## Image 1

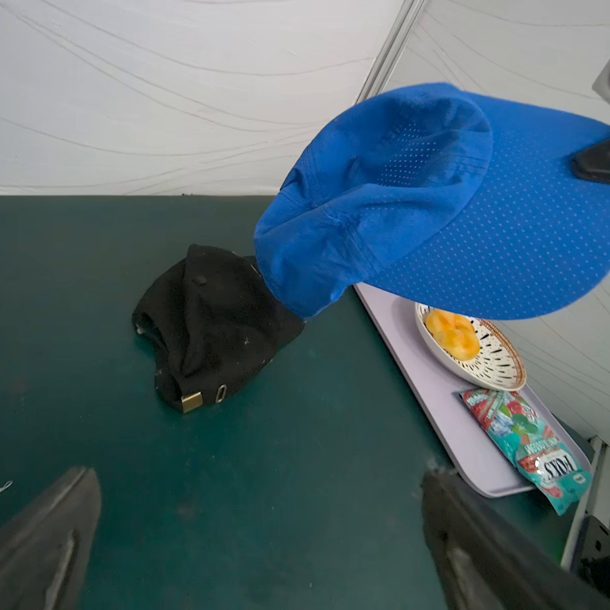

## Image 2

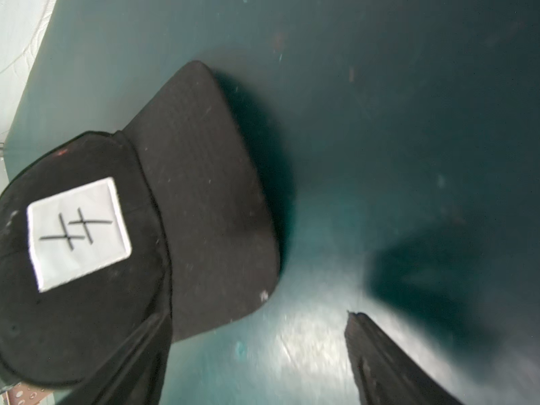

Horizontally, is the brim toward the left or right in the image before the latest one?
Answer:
right
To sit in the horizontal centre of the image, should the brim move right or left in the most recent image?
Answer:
right
